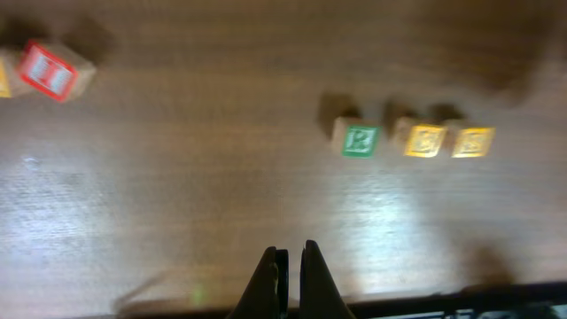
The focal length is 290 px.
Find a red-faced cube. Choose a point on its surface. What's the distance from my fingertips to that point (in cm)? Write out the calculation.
Where the fingertips would meet: at (281, 261), depth ≈ 9.5 cm
Red-faced cube: at (56, 70), depth ≈ 20.6 cm
Ahead = object depth - fingertip depth = 20.6 - 9.5 = 11.1 cm
Right of the fingertips ≈ -16.4 cm
Down from the fingertips ≈ -9.8 cm
Total distance = sqrt(ahead^2 + right^2 + down^2) = sqrt(11.1^2 + (-16.4)^2 + (-9.8)^2) = 22.1 cm
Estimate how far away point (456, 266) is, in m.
0.400
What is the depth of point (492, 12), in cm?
26.3
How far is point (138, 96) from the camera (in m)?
0.250
